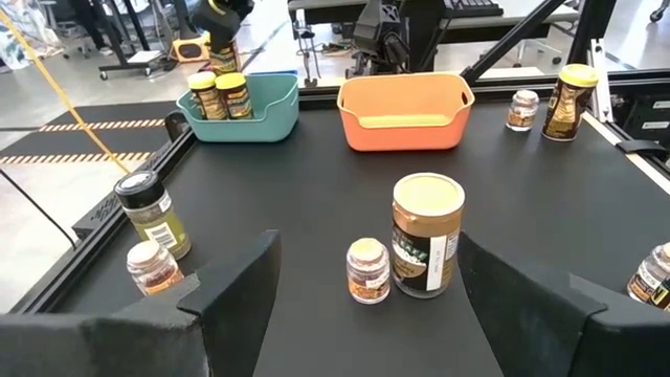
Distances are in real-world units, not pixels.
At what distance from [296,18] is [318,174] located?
0.740 m

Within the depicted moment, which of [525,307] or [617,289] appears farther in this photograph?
[617,289]

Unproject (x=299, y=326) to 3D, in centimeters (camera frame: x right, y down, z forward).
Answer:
(-3.6, 12.9, 32.5)

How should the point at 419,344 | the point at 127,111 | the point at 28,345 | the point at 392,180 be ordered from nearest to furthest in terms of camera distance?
the point at 28,345
the point at 419,344
the point at 392,180
the point at 127,111

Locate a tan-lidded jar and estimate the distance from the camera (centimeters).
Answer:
[428,233], 27.9 centimeters

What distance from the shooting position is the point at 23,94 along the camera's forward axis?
11.865 ft

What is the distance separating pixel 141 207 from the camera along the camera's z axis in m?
0.354

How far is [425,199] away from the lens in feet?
0.932

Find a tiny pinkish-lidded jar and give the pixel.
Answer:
(367, 269)

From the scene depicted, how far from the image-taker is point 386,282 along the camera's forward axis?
0.331m

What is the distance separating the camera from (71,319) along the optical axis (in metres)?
0.037

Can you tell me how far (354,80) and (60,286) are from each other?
515 millimetres

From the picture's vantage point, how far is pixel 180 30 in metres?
3.870

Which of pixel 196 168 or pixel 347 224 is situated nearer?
pixel 347 224

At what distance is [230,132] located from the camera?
0.604 meters

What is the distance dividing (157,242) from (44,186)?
2.458 meters

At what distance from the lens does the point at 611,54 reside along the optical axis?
9.542 ft

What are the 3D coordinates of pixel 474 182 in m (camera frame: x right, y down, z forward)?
(0.192, -0.013, 0.476)

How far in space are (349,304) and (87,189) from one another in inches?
93.07
